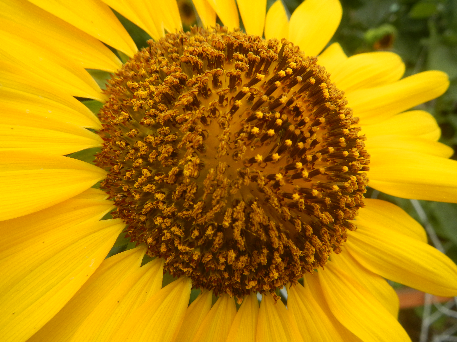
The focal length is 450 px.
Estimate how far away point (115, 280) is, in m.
0.134
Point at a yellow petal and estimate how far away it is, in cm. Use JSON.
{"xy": [396, 96], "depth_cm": 18.2}
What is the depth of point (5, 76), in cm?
12.4
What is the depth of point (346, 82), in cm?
18.6
